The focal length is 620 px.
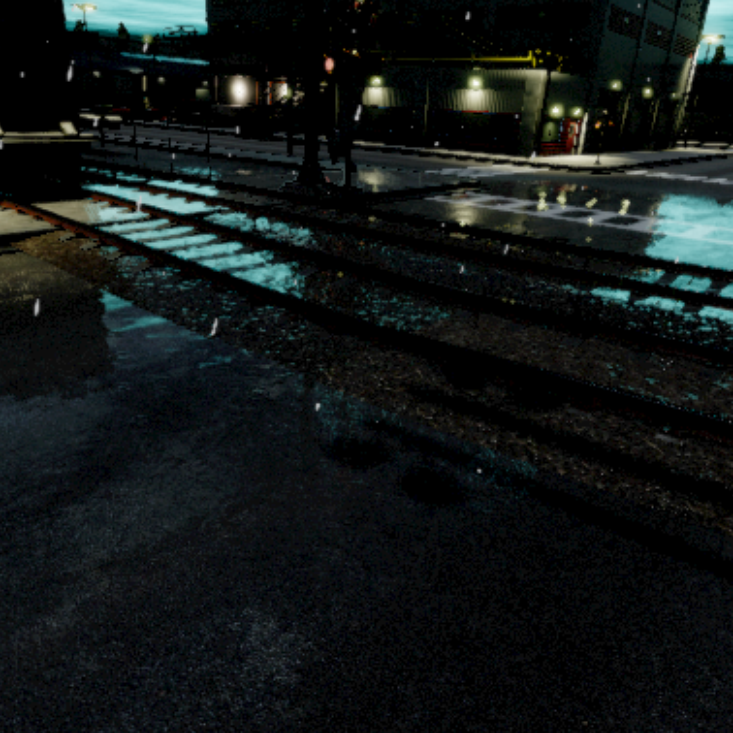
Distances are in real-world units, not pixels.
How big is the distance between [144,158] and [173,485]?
100 ft

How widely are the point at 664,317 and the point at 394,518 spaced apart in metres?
6.34

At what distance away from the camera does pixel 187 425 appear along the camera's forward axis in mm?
5673

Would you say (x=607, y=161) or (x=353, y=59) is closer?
(x=353, y=59)

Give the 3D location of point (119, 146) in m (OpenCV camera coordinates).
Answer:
(-14.66, -13.00, 37.44)

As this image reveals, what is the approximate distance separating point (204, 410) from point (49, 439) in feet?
4.39

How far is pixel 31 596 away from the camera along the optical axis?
3.66m

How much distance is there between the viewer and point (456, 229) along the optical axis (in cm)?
1394

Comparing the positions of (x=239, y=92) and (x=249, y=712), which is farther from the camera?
(x=239, y=92)

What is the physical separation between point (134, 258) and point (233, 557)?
25.7 ft

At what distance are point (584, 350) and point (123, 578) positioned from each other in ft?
19.1

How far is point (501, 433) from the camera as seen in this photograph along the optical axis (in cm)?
567

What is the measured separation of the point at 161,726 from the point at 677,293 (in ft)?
30.1

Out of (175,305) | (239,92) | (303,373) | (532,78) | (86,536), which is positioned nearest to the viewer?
(86,536)

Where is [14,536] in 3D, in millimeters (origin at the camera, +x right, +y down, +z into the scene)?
(-2358, 1141, 4162)

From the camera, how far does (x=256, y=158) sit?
2910cm

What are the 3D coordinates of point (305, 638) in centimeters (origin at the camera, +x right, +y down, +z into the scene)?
(-34, 153, 344)

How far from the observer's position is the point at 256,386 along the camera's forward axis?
6515 mm

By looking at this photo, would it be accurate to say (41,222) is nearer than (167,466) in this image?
No

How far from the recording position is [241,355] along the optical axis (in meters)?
7.29

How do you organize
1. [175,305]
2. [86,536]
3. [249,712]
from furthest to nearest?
[175,305], [86,536], [249,712]

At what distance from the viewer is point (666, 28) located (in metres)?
51.1

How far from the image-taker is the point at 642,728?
300 cm
